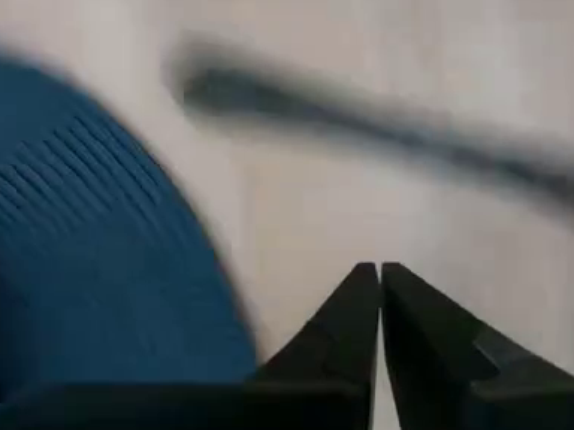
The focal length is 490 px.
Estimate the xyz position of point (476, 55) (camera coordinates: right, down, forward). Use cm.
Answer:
(5.6, -4.7, 13.8)

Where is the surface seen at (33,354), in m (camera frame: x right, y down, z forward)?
(-0.093, 0.051, 0.188)

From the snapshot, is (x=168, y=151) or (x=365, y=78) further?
(x=168, y=151)

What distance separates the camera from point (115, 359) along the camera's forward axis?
0.573 ft

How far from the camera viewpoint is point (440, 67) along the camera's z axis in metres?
0.142

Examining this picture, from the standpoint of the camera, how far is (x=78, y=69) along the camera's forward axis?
0.626 ft

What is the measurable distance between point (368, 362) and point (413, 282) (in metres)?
0.032

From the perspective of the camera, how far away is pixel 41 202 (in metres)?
0.190

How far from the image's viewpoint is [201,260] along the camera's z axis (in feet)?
0.541

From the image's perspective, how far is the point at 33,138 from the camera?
193mm

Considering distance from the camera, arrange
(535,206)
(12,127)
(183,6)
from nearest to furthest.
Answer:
1. (535,206)
2. (183,6)
3. (12,127)

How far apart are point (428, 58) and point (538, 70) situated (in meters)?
0.032

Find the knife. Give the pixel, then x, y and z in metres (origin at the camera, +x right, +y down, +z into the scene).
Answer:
(477, 161), at (0.056, -0.015, 0.137)

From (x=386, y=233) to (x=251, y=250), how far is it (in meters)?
0.045

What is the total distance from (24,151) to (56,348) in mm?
76

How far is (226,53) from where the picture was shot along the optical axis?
168 millimetres

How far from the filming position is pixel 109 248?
178mm

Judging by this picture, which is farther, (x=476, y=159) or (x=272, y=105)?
(x=272, y=105)

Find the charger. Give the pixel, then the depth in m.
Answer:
(45,209), 0.189 m
